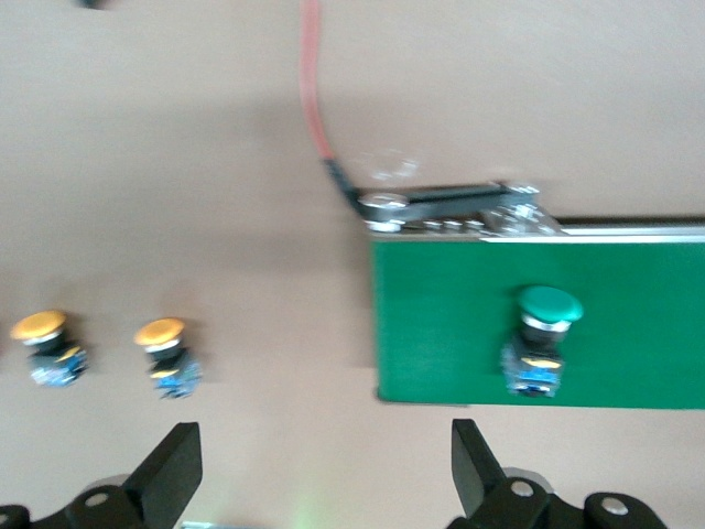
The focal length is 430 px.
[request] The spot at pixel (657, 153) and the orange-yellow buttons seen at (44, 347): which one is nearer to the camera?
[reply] spot at pixel (657, 153)
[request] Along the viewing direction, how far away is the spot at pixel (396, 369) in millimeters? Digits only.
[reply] 351
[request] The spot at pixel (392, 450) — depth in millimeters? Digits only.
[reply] 493
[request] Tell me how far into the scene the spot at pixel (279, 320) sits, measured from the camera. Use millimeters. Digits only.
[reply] 424
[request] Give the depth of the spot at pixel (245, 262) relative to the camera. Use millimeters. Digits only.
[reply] 398
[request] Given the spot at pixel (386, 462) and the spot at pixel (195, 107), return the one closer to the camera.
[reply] spot at pixel (195, 107)
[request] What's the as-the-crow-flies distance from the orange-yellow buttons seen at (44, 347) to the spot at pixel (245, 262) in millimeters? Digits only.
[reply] 237
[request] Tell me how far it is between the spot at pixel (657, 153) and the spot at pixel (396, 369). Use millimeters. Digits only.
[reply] 261
